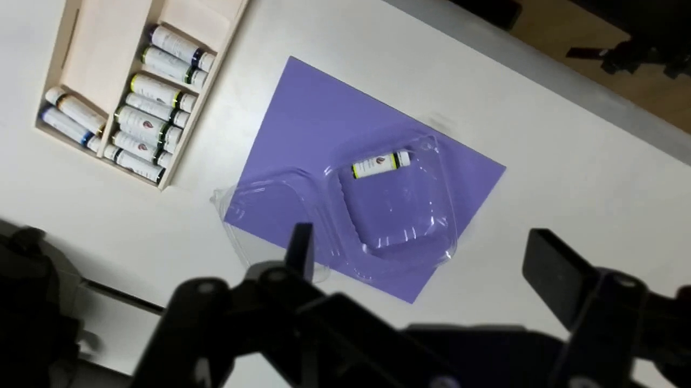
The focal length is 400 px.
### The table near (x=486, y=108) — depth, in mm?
About 521 mm.

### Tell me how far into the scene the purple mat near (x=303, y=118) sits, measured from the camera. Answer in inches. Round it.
About 21 in.

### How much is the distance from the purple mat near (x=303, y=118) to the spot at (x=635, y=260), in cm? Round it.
About 55 cm.

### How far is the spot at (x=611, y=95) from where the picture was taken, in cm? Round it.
About 52 cm.

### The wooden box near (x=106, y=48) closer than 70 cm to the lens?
Yes.

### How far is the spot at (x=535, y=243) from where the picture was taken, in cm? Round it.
About 15 cm.

